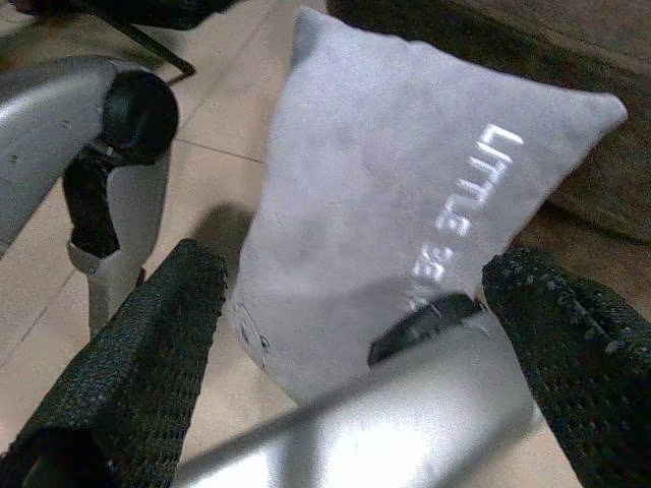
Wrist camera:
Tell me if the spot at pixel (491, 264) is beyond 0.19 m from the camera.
No.
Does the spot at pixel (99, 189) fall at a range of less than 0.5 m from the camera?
Yes.
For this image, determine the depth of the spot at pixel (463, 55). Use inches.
12 in.
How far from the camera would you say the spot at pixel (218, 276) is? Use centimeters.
10 cm.
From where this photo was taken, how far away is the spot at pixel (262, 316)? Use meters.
0.40 m.
